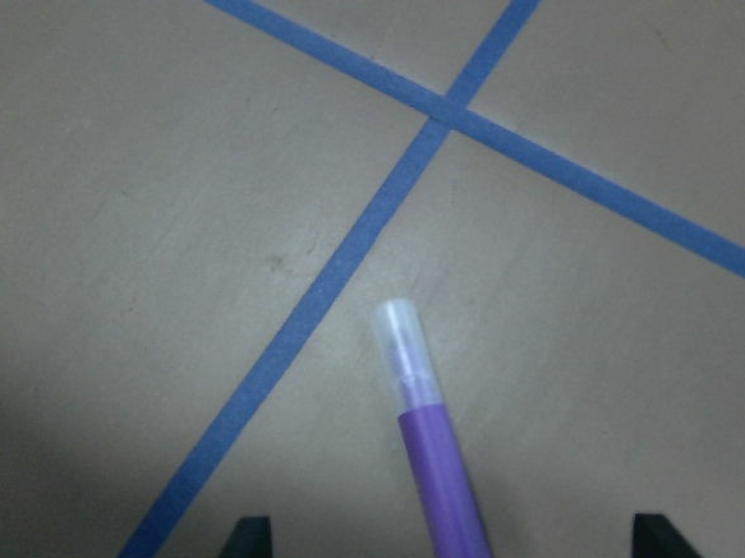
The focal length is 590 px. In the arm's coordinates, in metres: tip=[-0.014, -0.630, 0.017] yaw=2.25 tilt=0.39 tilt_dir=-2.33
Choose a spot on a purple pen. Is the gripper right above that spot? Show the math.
Purple pen: pixel (450, 507)
Spot straight below the gripper: (454, 518)
Gap right in the image ≈ -0.002 m
Gap up in the image ≈ 0.003 m
Image right, in the arm's axes = (cos(yaw), sin(yaw)) = (cos(2.25), sin(2.25)) = (-0.628, 0.778)
Image up, in the arm's axes = (-sin(yaw), cos(yaw)) = (-0.778, -0.628)
Move = gap right * image right + gap up * image up = -0.002 * (-0.628, 0.778) + 0.003 * (-0.778, -0.628) = (-0.001, -0.003) m
Target = tip + move = (-0.014, -0.630) + (-0.001, -0.003) = (-0.015, -0.633) m
Distance to move = sqrt((-0.001)^2 + (-0.003)^2) = 0.003 m
Lined up (within 0.02 m)? 0.003 < 0.02, so yes
